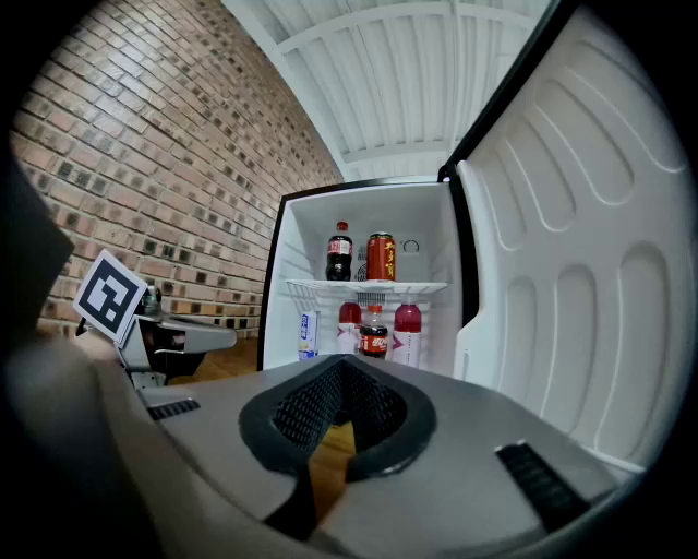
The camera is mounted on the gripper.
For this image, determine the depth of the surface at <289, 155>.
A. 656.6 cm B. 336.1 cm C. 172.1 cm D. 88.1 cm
D. 88.1 cm
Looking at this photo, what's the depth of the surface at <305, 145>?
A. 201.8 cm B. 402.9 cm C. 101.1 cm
C. 101.1 cm
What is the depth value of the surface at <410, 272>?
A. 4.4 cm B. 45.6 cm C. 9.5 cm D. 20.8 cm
B. 45.6 cm
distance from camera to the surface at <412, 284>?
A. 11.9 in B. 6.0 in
A. 11.9 in
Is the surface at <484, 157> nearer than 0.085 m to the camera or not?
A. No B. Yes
A. No
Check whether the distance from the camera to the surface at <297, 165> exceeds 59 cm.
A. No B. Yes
B. Yes
